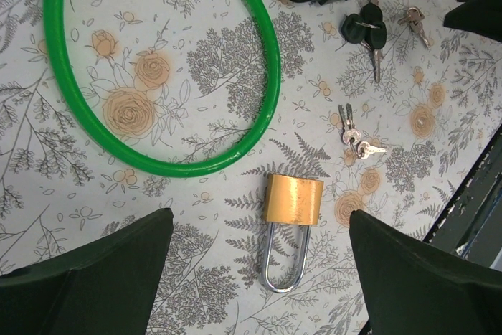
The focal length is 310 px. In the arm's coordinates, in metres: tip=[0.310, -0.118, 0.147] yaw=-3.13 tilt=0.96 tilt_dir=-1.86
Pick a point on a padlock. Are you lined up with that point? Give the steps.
Padlock: at (293, 201)
Going straight down, the gripper lands at: (203, 199)
Error right in the picture ≈ 0.081 m
Error up in the picture ≈ -0.002 m
Picture right, in the arm's axes = (cos(yaw), sin(yaw)) = (cos(-3.13), sin(-3.13)) = (-1.000, -0.012)
Picture up, in the arm's axes = (-sin(yaw), cos(yaw)) = (0.012, -1.000)
Move = error right × picture right + error up × picture up = 0.081 × (-1.000, -0.012) + (-0.002) × (0.012, -1.000) = (-0.081, 0.001) m
Goal = tip + move = (0.310, -0.118) + (-0.081, 0.001) = (0.229, -0.117) m
Length of the move = √((-0.081)² + 0.001²) = 0.081 m
Lined up (within 0.02 m)? 0.081 ≥ 0.02, so no
